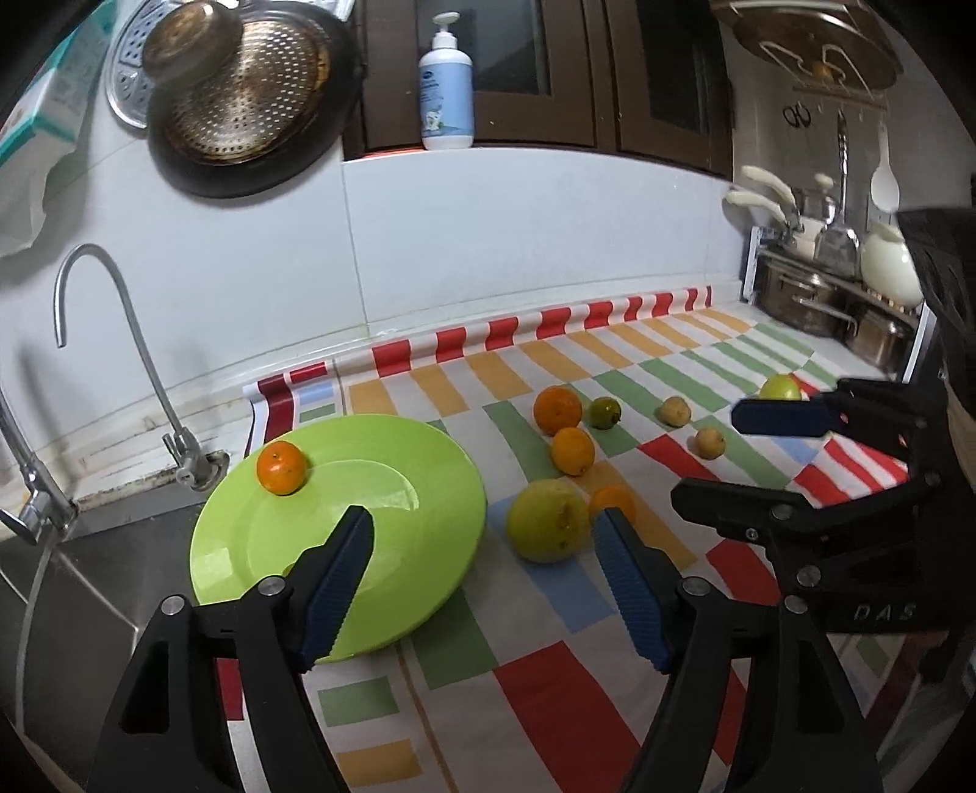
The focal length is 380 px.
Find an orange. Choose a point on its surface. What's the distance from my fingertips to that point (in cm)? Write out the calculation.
Where the fingertips would meet: at (483, 512), depth ≈ 13.1 cm
Orange: at (557, 409), depth ≈ 29.7 cm
Ahead = object depth - fingertip depth = 29.7 - 13.1 = 16.6 cm
Right of the fingertips ≈ 5.9 cm
Down from the fingertips ≈ -3.9 cm
Distance = sqrt(ahead^2 + right^2 + down^2) = sqrt(16.6^2 + 5.9^2 + (-3.9)^2) = 18.0 cm
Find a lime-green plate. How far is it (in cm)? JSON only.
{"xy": [421, 491], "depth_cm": 26.0}
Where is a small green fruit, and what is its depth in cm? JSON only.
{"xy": [604, 411], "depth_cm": 30.6}
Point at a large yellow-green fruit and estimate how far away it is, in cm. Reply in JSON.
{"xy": [547, 527], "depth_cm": 19.0}
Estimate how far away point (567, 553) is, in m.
0.197
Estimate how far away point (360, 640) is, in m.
0.159
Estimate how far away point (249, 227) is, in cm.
29.4
